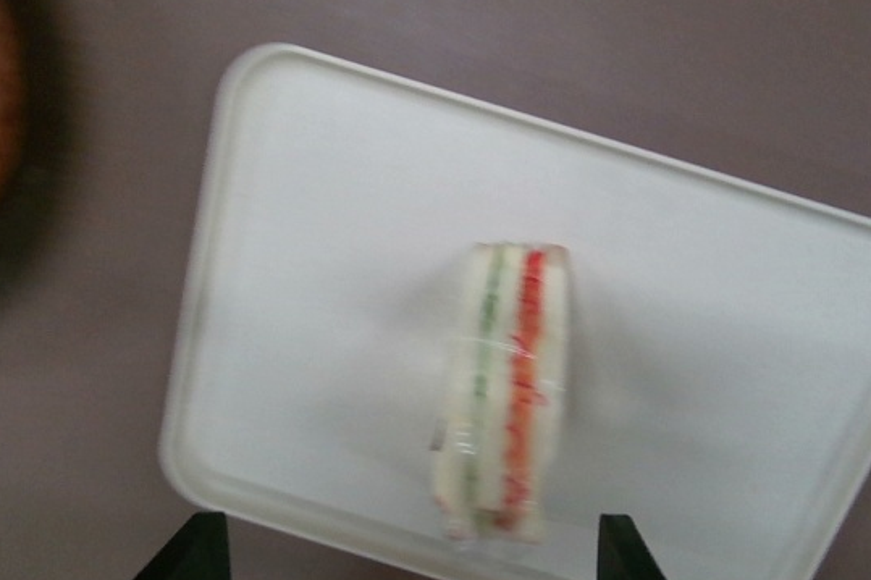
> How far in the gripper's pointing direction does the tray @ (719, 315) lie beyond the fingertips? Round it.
~17 centimeters
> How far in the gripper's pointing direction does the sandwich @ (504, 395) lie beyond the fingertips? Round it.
~13 centimeters
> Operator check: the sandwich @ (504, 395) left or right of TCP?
right
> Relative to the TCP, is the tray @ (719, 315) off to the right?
yes
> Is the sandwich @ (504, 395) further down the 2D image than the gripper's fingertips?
no
